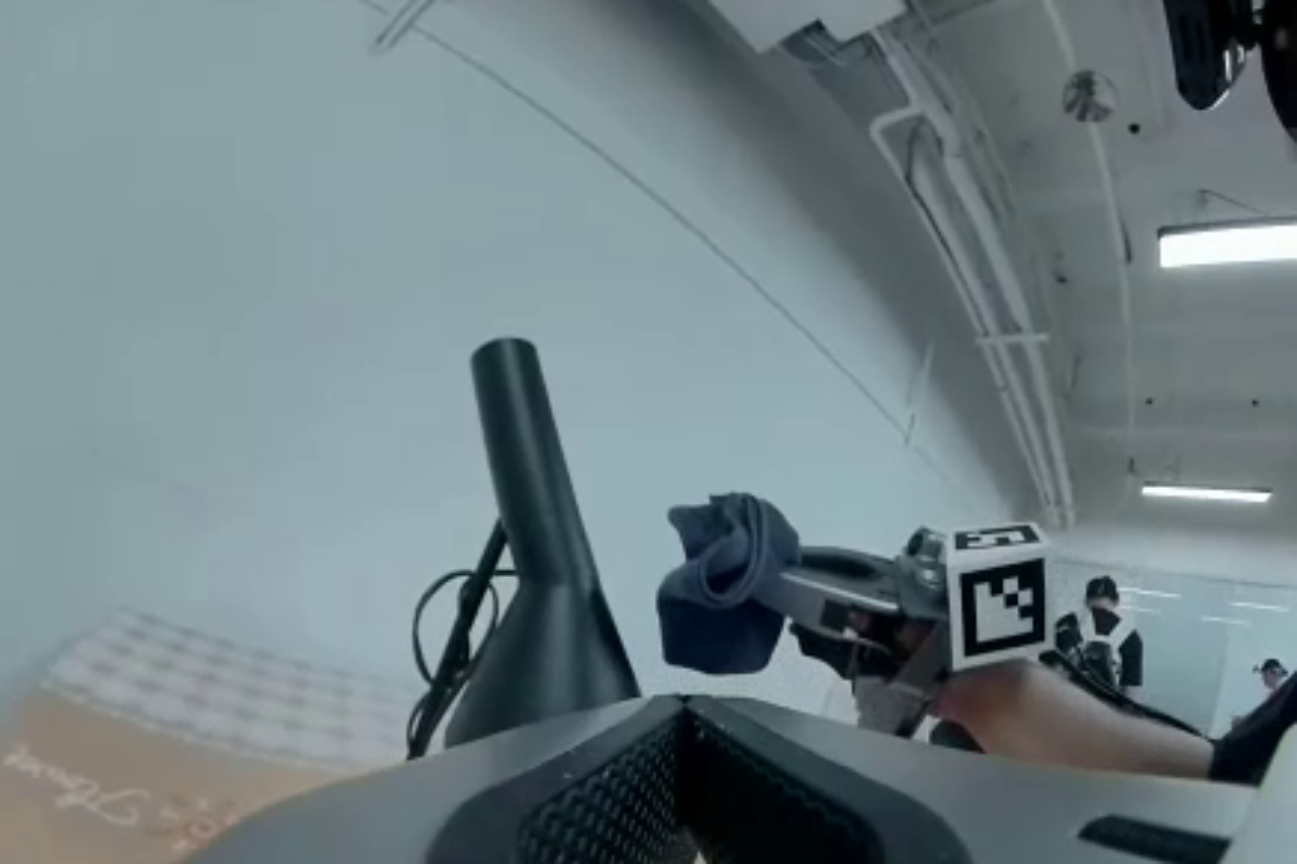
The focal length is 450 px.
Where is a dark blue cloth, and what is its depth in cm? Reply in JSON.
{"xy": [737, 541], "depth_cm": 27.8}
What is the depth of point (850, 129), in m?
1.757
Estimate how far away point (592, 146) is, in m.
1.090
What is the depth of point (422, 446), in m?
0.871
